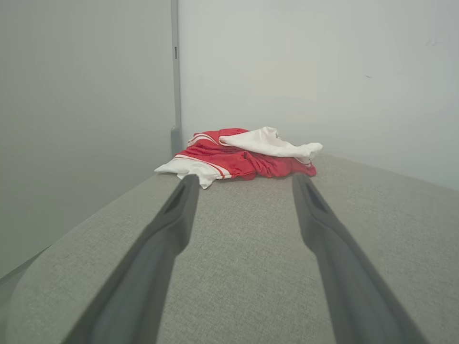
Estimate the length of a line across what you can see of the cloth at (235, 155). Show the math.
Actual span ≈ 28.0 cm
Endpoints: (162, 165), (322, 145)
Apparent span = √((322 − 162)² + (165 − 145)²) = 161 px
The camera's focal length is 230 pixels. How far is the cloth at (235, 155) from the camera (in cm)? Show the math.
Depth = focal length × actual span ÷ apparent span = 230 × 28.0 ÷ 161 = 40.0 cm
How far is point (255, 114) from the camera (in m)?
0.760
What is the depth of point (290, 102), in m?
0.691
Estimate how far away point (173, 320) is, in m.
0.204
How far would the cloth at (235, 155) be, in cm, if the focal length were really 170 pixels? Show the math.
Depth = focal length × actual span ÷ apparent span = 170 × 28.0 ÷ 161 = 29.6 cm
